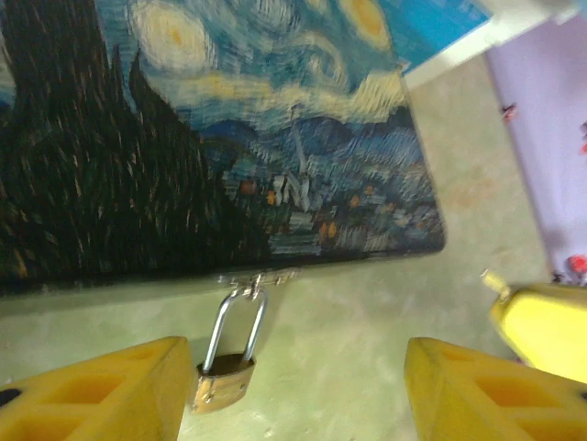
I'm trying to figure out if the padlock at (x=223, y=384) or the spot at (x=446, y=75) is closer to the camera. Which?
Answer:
the padlock at (x=223, y=384)
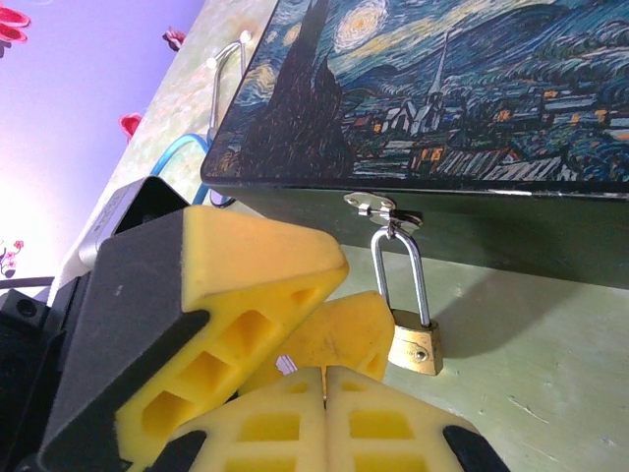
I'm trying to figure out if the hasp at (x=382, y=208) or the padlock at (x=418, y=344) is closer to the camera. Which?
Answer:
the hasp
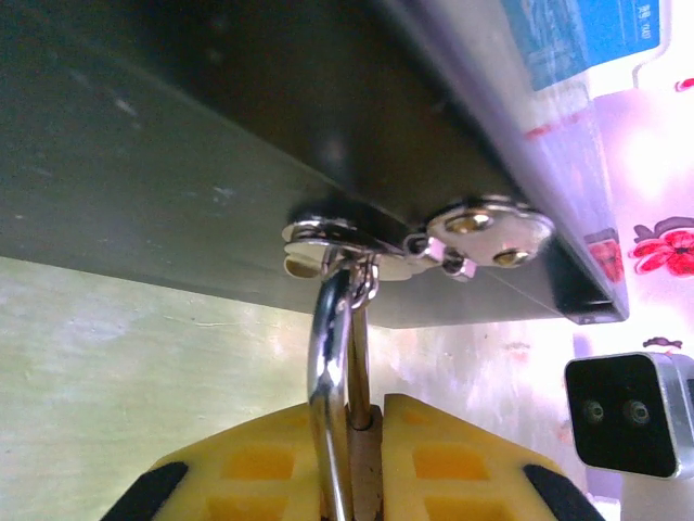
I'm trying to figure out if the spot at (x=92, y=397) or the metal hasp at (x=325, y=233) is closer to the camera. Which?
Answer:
the metal hasp at (x=325, y=233)
